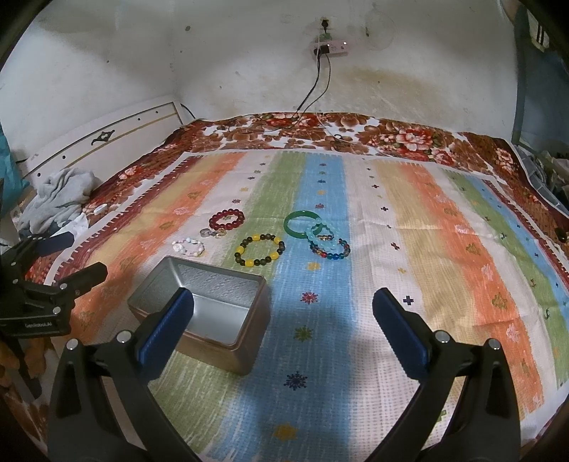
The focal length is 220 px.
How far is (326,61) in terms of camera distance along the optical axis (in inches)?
33.37

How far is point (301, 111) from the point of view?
1053 millimetres

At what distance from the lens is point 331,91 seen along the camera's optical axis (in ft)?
3.109

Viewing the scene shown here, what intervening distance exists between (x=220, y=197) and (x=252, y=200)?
3.45 inches

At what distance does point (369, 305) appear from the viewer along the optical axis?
25.9cm

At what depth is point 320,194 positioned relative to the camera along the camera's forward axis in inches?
20.01

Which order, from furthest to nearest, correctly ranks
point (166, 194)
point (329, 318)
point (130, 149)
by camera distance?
point (130, 149), point (166, 194), point (329, 318)

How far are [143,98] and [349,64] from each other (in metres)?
1.144

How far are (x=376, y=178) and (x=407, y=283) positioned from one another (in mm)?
372

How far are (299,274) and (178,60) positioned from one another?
1.522m

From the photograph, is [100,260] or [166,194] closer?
[100,260]

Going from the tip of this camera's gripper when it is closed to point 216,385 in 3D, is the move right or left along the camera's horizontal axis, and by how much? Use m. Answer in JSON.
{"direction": "left", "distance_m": 0.074}

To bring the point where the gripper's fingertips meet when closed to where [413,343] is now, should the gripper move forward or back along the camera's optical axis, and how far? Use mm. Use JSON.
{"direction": "back", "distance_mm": 65}

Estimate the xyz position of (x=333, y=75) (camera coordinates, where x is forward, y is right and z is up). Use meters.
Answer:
(0.887, 0.246, 0.787)

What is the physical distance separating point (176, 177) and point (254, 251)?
48.0 cm

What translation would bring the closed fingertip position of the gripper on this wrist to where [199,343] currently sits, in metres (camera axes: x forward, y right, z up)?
(0.040, -0.079, -0.067)

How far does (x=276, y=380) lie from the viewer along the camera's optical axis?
0.189 meters

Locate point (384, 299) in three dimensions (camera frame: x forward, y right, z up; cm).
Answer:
(9.6, 4.9, -3.4)

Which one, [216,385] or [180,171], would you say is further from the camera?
[180,171]

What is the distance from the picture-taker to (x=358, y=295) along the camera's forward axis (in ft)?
0.906

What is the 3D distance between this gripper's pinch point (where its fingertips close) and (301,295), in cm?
16.8

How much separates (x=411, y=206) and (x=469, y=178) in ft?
1.505

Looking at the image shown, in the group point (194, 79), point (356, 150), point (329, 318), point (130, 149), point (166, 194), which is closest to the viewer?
point (329, 318)

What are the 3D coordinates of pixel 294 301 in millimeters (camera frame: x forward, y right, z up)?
(279, 13, -95)

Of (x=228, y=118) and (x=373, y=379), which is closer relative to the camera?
(x=373, y=379)

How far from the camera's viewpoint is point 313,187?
535mm

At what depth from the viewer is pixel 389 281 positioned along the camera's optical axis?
29.0 cm
